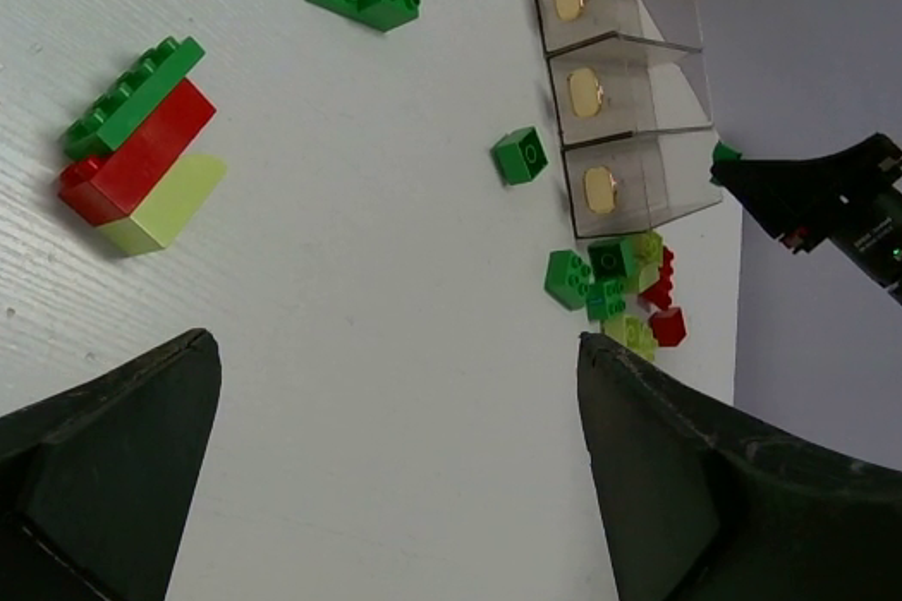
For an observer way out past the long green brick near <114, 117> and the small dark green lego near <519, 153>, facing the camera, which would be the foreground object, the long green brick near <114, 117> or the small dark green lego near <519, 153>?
The small dark green lego
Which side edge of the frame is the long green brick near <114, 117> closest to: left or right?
Left
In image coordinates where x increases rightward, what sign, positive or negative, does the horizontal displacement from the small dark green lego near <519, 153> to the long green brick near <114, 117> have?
Negative
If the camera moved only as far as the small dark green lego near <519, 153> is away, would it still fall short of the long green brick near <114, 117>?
No
